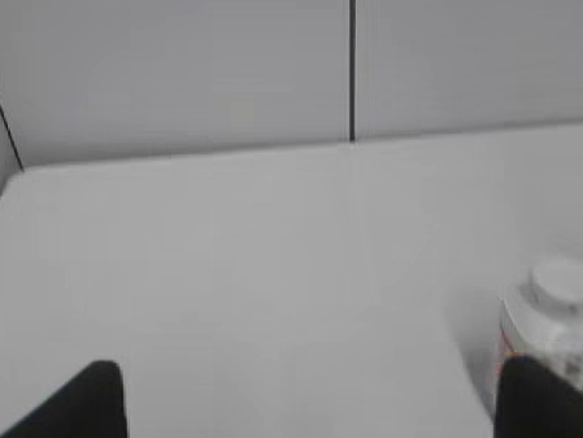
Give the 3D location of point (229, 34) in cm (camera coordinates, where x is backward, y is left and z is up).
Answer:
(-66.5, 6.5, 19.2)

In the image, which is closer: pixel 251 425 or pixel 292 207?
pixel 251 425

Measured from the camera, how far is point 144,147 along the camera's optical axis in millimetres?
740

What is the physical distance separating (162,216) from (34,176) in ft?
0.611

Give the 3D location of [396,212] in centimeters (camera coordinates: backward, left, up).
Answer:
(-60.0, -9.9, 0.6)

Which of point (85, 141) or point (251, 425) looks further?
point (85, 141)

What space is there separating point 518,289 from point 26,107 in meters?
0.563

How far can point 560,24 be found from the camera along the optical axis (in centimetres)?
66.5

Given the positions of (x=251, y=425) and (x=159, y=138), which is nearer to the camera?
(x=251, y=425)

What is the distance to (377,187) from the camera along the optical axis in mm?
635

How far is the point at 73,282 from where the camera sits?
565 millimetres

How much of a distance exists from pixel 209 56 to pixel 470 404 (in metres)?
0.440

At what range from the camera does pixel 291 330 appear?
1.621ft

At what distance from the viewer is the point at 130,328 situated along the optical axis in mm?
514

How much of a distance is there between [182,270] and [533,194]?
33.4 cm

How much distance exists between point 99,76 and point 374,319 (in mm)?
405

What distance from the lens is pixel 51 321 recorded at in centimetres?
52.7

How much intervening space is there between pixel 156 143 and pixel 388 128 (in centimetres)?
26.8

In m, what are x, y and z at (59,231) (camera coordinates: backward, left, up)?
(-0.627, 0.227, -0.013)

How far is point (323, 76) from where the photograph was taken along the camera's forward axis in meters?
0.693

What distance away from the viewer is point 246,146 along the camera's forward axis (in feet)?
2.425
